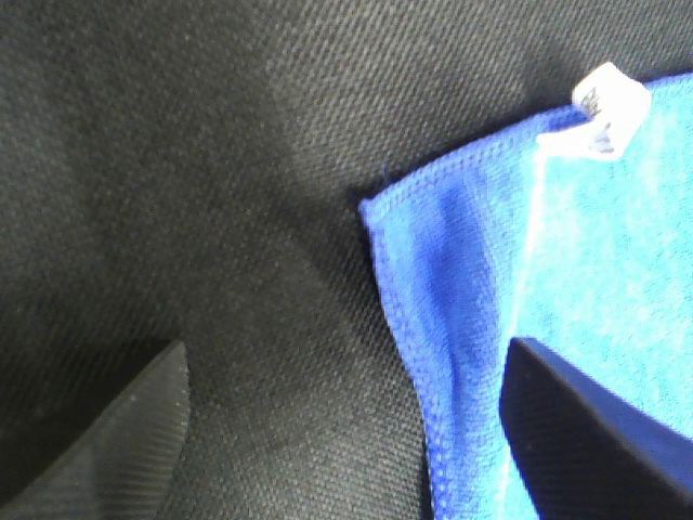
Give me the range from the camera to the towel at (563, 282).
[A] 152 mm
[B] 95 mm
A
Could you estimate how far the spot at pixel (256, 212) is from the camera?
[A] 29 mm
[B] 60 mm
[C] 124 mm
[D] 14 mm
C
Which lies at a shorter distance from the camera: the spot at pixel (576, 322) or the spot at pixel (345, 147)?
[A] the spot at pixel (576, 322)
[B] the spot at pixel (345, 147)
B
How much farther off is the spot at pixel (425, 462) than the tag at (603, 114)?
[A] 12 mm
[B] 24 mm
B
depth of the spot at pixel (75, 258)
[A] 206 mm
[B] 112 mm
B
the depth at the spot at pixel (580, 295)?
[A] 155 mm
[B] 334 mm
A
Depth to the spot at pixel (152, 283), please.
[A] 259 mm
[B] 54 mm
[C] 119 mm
C
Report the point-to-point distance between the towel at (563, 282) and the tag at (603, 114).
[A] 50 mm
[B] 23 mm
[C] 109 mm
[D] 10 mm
A
